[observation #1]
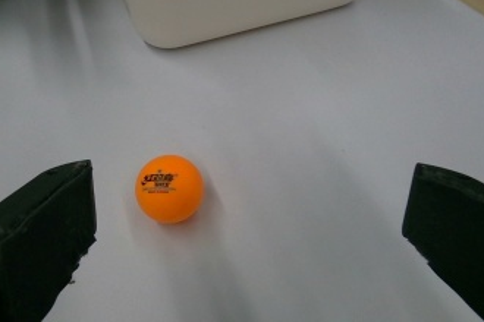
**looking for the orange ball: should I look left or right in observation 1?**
left

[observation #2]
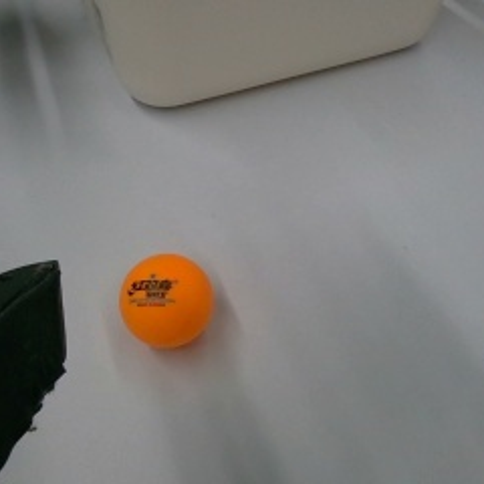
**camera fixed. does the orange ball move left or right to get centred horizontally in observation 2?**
right

